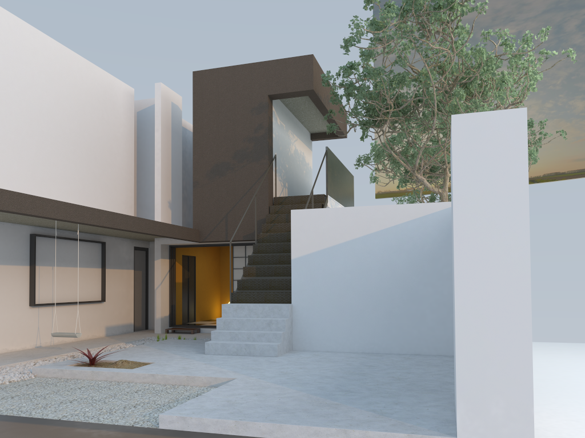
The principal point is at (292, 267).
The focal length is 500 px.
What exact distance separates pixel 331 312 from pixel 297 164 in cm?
582

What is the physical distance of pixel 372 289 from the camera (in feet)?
25.2

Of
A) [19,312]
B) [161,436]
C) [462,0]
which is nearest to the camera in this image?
[161,436]

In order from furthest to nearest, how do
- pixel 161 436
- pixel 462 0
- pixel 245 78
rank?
1. pixel 245 78
2. pixel 462 0
3. pixel 161 436

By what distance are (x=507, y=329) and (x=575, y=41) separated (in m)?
19.3

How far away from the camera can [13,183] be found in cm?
863

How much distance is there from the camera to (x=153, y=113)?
1264 centimetres

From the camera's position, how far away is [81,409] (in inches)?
189

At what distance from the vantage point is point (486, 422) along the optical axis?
11.2 feet

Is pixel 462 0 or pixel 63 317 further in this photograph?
pixel 63 317

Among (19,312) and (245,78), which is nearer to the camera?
(19,312)

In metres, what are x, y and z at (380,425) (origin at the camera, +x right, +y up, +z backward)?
(0.66, -1.19, -3.79)

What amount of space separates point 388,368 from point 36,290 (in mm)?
6487

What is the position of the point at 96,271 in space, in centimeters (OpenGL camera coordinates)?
(-413, -10, -1061)

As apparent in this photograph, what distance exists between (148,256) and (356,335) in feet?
22.2

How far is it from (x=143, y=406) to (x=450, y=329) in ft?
14.7

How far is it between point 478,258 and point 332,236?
4.49m

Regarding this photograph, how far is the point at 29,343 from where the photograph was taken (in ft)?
29.3

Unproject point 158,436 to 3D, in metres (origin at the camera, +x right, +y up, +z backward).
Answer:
(-1.60, -2.04, -6.03)

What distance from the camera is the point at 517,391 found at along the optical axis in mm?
3361

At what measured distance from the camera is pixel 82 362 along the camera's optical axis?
6838mm

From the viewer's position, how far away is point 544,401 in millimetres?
7620

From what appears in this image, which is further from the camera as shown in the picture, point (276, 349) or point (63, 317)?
point (63, 317)
